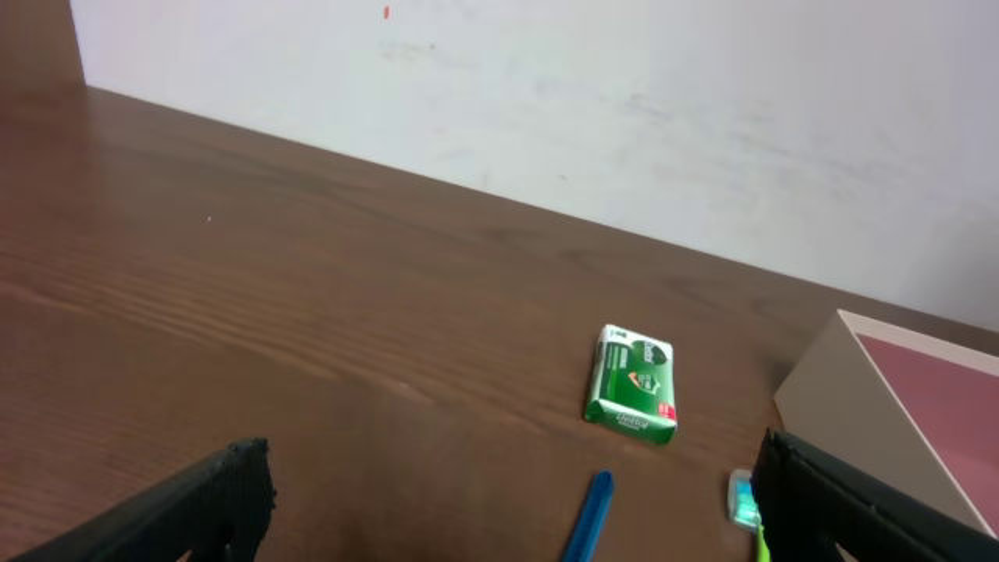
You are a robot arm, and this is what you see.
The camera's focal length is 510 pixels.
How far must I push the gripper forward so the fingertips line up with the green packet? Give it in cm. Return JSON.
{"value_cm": 19.3}
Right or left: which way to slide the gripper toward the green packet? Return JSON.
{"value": "right"}
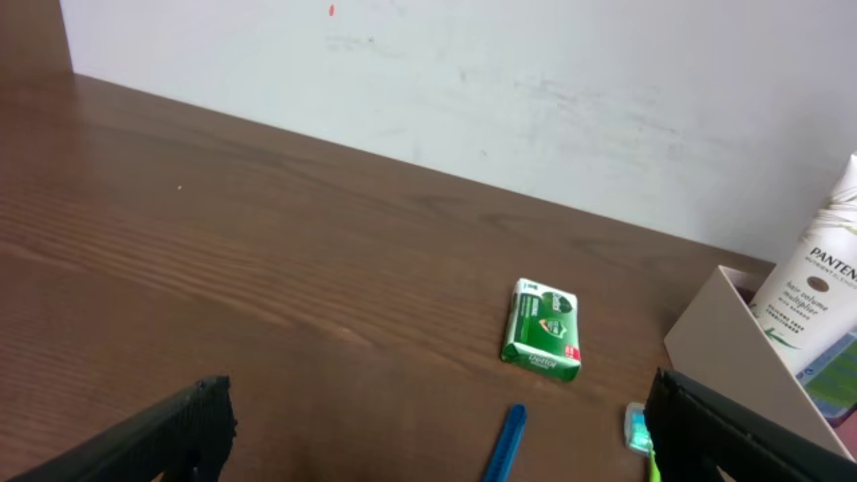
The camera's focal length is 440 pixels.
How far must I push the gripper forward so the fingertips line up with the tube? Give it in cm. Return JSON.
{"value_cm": 17.7}
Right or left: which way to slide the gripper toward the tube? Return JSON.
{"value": "right"}
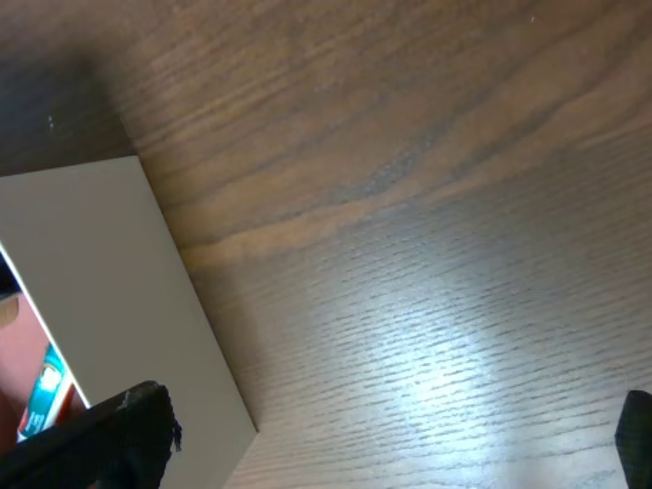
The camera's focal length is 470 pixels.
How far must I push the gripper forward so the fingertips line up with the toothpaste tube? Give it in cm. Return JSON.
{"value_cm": 15.9}
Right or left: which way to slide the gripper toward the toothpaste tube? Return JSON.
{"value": "left"}
